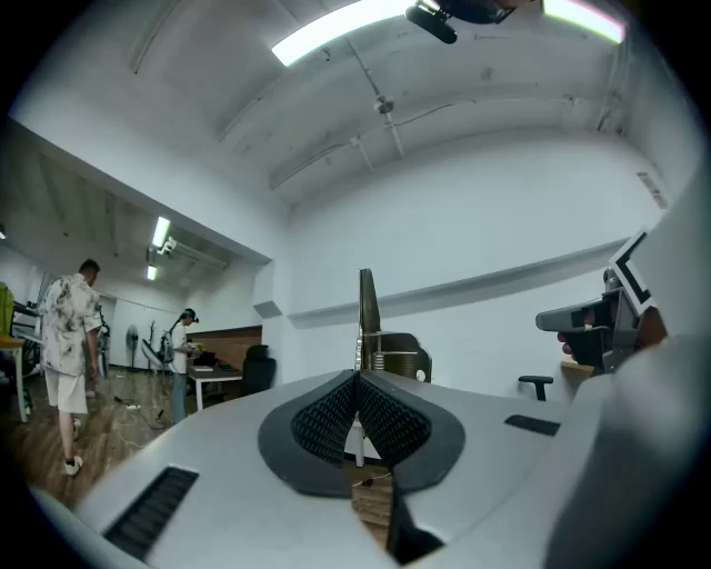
Pixel (281,199) appears at a camera distance of 227 cm.
Pixel (454,143) lies at roughly 139 cm from the camera.
The vector from pixel (467,272) to pixel (351,303) has a length of 97 cm.
Measured point to point, pixel (433,342) and pixel (402,285) are 52 cm apart.
As the crow flies, pixel (281,199) to pixel (454,143) is 243 cm.
In camera coordinates, pixel (433,342) has a depth of 120 cm.
Relative to the camera, pixel (402,285) sits at a depth of 129 cm.
